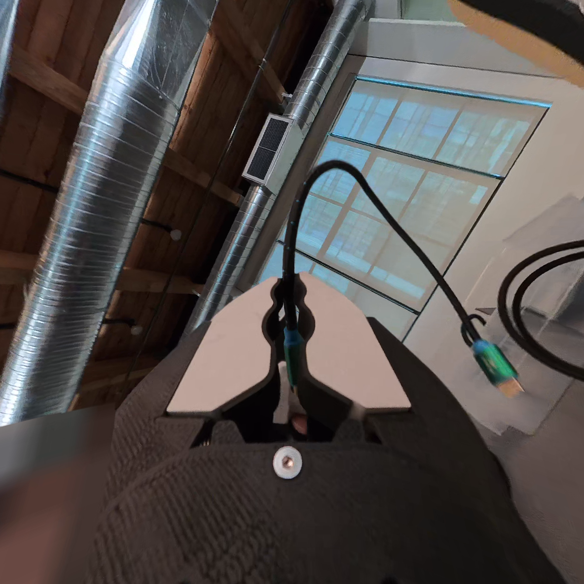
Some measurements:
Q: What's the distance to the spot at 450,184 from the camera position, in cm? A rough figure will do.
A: Close to 263 cm.
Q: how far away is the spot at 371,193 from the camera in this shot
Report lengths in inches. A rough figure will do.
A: It's roughly 9 in from the lens.
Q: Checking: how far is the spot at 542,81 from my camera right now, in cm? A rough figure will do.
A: It's roughly 229 cm from the lens.
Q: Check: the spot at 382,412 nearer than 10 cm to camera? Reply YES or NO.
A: YES.
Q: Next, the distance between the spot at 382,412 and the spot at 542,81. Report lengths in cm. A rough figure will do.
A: That's roughly 378 cm.
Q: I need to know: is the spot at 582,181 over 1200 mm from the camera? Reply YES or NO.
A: YES.
